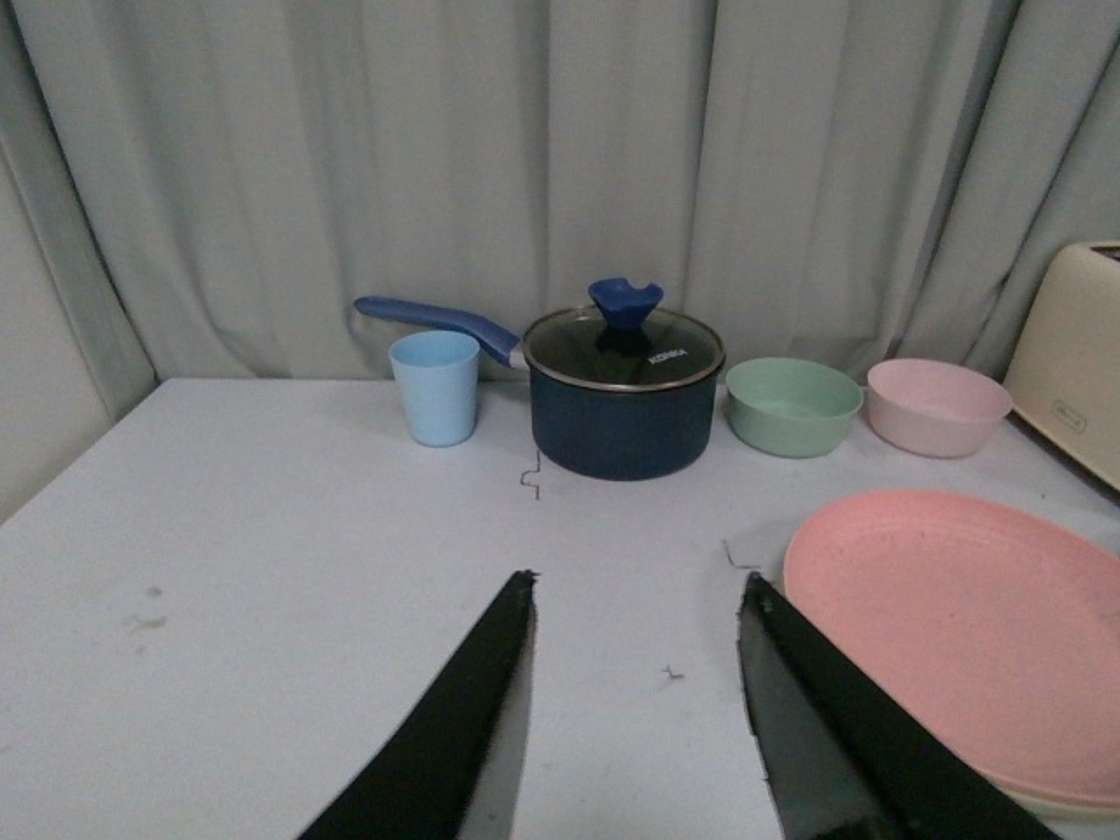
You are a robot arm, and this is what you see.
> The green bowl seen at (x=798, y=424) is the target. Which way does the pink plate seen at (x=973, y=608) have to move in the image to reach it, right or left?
left
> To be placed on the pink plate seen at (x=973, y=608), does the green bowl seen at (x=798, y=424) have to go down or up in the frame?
down
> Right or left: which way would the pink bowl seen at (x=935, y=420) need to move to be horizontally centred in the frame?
left
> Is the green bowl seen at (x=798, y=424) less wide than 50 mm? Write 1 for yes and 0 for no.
0
